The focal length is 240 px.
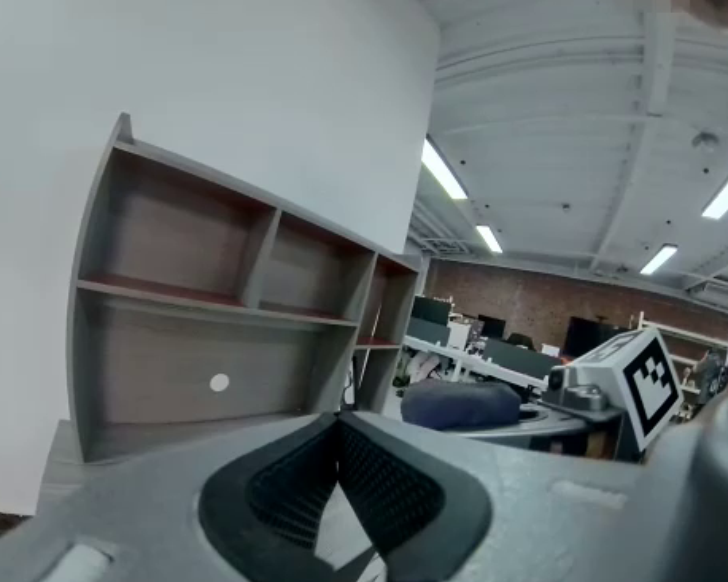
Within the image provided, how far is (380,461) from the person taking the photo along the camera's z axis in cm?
7.6

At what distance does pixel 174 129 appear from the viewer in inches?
14.24

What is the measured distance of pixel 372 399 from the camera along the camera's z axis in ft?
2.912

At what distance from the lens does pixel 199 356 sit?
0.484 meters

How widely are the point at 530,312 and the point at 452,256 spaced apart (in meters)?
2.126

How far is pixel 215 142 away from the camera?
1.420 ft

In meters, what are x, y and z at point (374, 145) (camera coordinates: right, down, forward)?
(0.044, -0.528, 0.799)

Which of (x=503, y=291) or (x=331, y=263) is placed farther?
(x=503, y=291)

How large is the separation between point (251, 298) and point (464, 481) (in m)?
0.464

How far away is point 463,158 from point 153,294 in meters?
3.159

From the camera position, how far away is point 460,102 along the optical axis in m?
1.791

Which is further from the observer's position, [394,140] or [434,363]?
[434,363]

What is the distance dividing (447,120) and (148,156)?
260.6 centimetres

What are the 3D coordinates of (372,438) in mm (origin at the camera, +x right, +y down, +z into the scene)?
(4, 56, 83)

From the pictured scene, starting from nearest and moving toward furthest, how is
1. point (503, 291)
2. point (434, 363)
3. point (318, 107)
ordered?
1. point (318, 107)
2. point (434, 363)
3. point (503, 291)

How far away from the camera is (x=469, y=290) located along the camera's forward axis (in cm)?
553.2

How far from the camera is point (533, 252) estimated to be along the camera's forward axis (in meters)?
4.570

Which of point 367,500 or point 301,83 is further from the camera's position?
point 301,83

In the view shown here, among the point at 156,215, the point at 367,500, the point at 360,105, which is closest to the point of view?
the point at 367,500

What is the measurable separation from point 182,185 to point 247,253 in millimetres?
200

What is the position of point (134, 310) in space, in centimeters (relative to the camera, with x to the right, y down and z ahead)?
(-46.5, 3.9, 36.5)

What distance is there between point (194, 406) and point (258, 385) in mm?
182

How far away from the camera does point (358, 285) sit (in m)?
0.690
